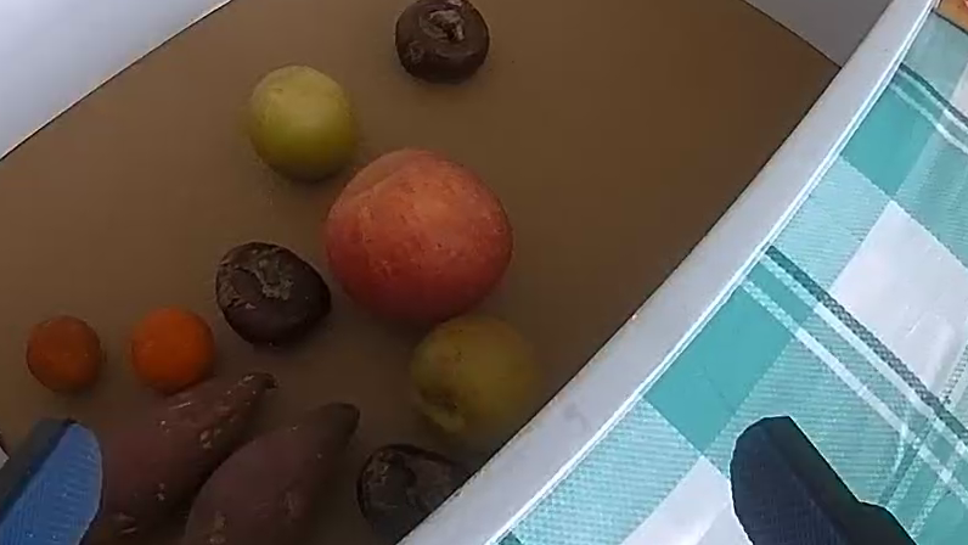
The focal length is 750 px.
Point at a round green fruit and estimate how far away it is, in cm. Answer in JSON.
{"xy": [302, 121], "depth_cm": 31.3}
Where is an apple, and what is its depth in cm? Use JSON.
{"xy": [418, 236], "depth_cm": 25.4}
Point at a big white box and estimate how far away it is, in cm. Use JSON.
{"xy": [803, 150], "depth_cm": 22.4}
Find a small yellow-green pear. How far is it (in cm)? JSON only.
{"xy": [476, 375], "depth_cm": 24.5}
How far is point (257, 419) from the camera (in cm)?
27.7
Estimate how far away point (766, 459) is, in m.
0.093
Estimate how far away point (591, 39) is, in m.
0.381
